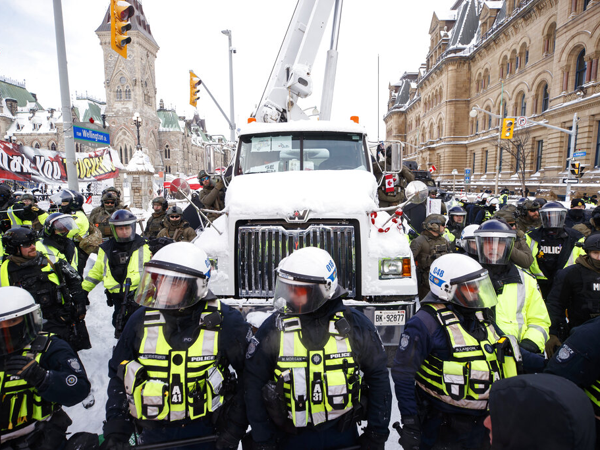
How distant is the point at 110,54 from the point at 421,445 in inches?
2909

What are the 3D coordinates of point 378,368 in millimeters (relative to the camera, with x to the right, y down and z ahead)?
(504, 923, 2259)

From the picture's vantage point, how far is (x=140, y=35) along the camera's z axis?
5962 centimetres

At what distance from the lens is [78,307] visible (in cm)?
405

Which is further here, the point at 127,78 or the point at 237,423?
the point at 127,78

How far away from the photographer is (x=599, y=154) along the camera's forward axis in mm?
23807

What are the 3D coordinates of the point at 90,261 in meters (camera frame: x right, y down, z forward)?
(-2.72, 0.48, 4.59)

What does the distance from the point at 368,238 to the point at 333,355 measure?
2176 millimetres

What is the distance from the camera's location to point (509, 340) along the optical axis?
2256 millimetres

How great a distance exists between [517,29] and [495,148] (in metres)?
11.4

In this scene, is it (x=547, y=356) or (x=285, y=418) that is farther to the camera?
(x=547, y=356)

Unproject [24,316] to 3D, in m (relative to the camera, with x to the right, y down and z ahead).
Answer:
(-1.64, 0.55, 2.11)

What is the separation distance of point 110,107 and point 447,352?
71.0 m

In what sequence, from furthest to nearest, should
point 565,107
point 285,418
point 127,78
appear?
point 127,78
point 565,107
point 285,418

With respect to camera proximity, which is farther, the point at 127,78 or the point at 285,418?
the point at 127,78

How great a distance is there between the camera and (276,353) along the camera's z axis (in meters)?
2.23

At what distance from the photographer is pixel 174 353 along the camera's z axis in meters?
2.15

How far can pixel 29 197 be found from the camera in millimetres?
6363

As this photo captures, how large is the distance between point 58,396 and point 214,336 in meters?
0.96

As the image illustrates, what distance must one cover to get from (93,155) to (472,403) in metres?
14.2

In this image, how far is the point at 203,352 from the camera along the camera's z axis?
2.18m

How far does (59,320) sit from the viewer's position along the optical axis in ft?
12.9

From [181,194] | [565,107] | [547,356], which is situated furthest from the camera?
[565,107]
